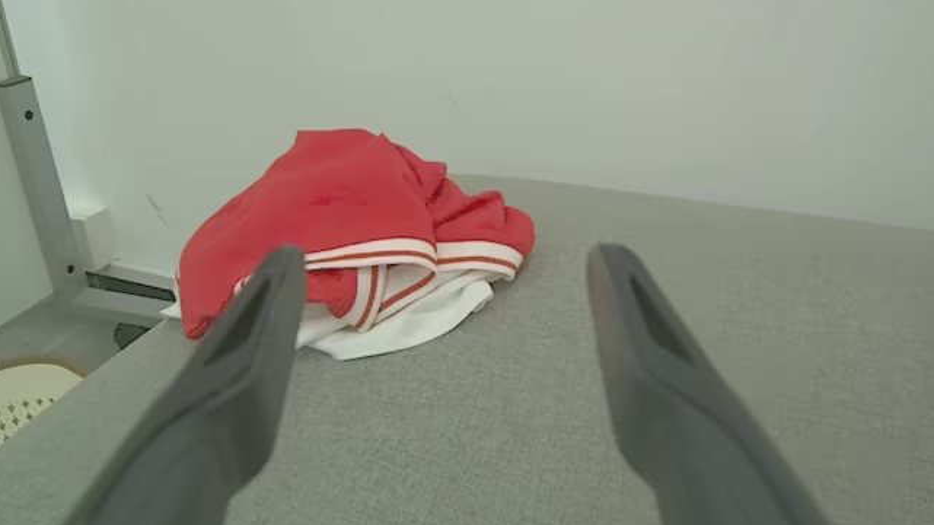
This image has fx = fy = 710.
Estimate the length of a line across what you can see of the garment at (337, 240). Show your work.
Actual size ≈ 19.7 cm
Edges: (203, 224), (521, 264)
Apparent size = √((521 − 203)² + (264 − 224)²) = 321 px
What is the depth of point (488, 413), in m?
0.330
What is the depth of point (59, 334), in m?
1.054
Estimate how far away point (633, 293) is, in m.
0.102
